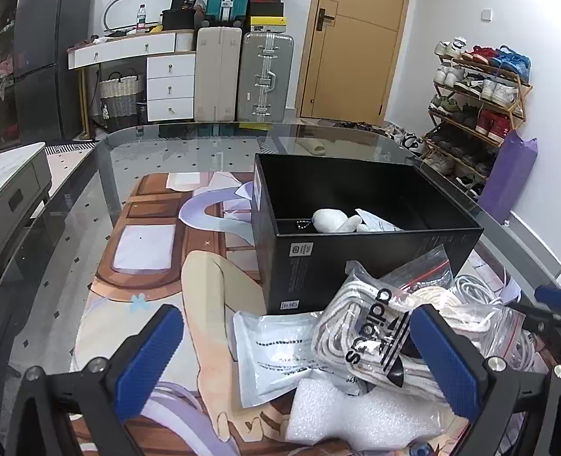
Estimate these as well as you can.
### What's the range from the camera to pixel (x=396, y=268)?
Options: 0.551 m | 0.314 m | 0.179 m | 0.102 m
0.179 m

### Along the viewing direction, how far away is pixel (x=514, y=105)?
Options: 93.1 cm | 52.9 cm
93.1 cm

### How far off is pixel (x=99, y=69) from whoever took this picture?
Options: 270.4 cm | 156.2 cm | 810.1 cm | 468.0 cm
156.2 cm

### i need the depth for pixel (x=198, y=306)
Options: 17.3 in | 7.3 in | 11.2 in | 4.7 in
7.3 in

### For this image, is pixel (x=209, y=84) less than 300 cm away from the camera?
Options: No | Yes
Yes

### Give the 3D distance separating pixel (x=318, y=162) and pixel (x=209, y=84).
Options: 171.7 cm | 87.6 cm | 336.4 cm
171.7 cm

